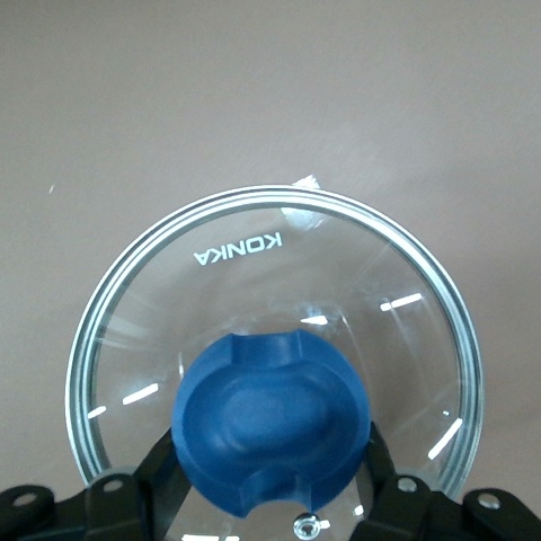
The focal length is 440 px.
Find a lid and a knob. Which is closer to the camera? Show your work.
Lid: pixel (276, 265), depth ≈ 28.6 cm
Knob: pixel (269, 420), depth ≈ 14.0 cm
Depths: 14.0 < 28.6
Closer to the camera: knob
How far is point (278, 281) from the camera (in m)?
0.29
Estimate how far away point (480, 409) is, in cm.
18.4
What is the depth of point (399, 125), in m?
0.28
